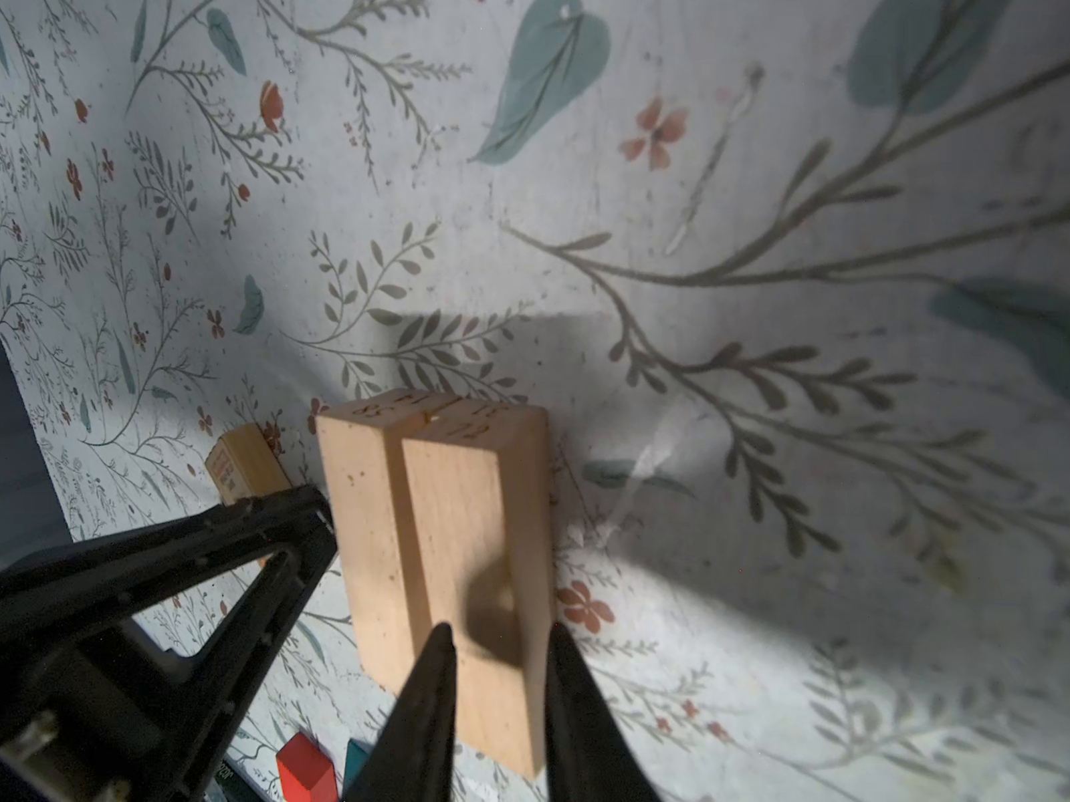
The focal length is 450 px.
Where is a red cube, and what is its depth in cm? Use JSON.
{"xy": [307, 775], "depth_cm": 22.7}
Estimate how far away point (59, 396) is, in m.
0.345
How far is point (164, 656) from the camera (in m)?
0.130
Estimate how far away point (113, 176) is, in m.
0.201
